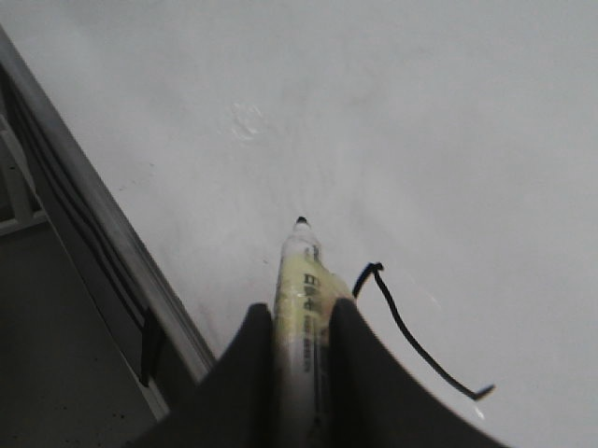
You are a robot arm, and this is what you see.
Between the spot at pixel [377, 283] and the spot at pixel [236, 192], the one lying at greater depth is the spot at pixel [236, 192].
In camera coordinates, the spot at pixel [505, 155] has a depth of 262 millimetres.
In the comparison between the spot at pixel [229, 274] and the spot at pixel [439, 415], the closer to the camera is the spot at pixel [439, 415].
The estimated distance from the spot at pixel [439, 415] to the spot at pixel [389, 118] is 243 millimetres.
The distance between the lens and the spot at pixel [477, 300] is 255 millimetres.
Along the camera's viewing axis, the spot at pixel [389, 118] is 290 millimetres out.
